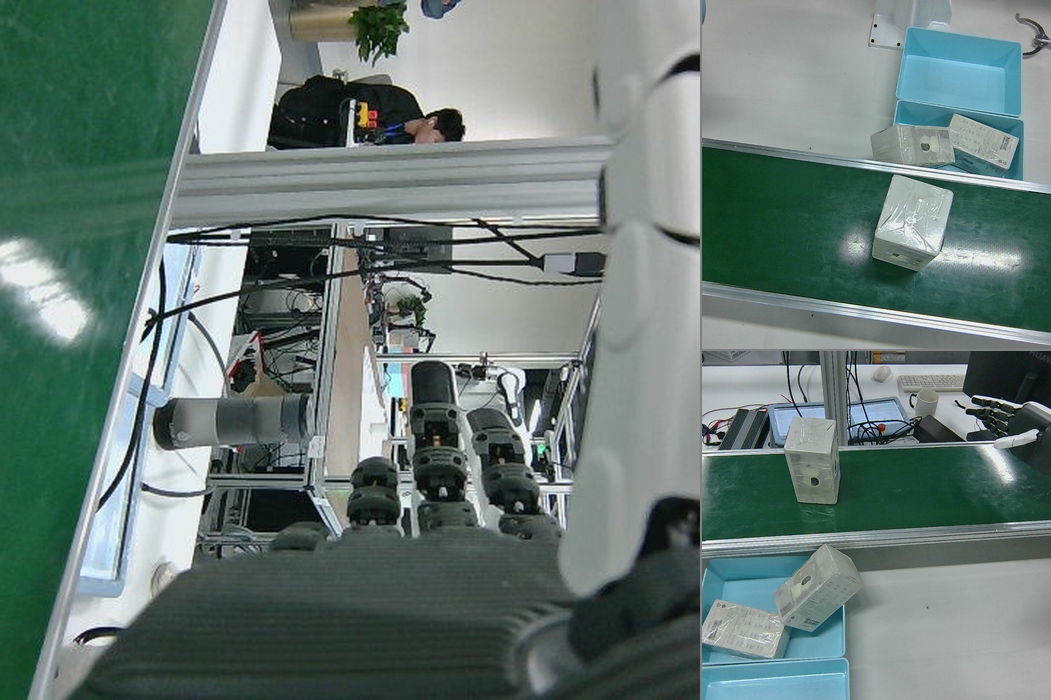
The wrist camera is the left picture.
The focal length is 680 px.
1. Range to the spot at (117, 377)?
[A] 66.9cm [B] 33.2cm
B
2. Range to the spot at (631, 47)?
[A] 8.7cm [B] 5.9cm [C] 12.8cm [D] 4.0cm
A
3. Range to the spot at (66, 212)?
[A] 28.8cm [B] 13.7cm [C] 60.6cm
A
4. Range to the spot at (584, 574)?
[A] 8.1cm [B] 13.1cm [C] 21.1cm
A
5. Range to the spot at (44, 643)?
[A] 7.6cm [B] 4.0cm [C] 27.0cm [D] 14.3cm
C
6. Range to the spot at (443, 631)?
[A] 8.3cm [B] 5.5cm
A
